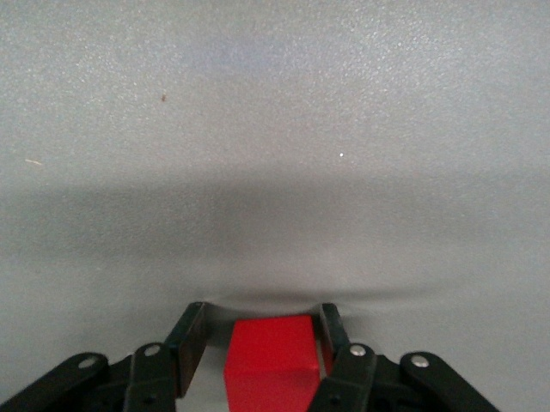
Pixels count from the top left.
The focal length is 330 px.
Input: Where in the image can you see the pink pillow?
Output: not found
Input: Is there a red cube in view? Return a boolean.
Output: true
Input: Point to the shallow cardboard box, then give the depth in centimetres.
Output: can't see any shallow cardboard box
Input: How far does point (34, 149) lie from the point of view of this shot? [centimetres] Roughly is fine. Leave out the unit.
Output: 14
